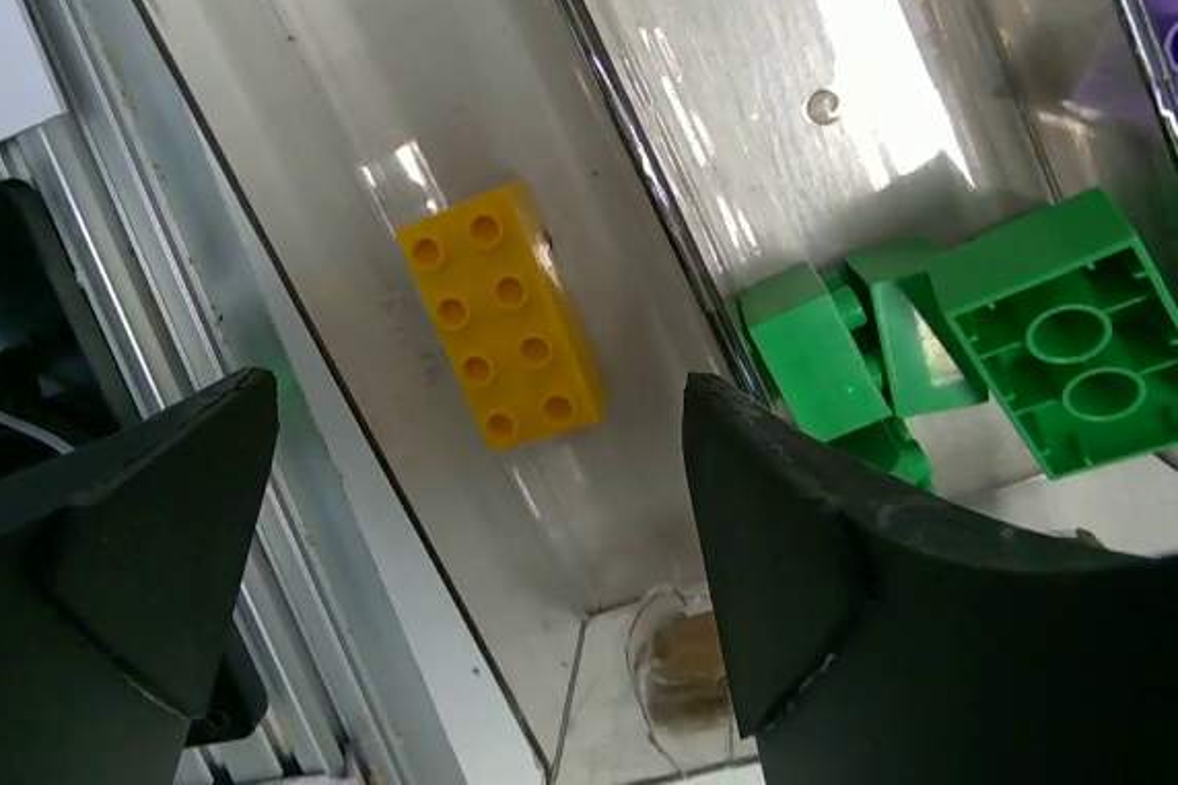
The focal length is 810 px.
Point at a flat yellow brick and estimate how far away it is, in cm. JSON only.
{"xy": [501, 316], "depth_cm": 20.1}
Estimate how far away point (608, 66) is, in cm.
14.6
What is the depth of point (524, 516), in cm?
24.0
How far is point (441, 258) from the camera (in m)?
0.198
